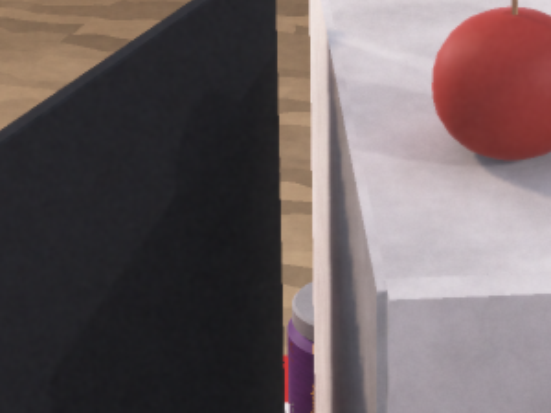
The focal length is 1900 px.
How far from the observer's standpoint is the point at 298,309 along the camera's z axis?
3.893 feet

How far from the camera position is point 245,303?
92.6 centimetres

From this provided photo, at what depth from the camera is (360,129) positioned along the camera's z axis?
785 millimetres

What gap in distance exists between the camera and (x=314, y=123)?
1021 mm

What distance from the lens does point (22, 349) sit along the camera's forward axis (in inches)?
29.04
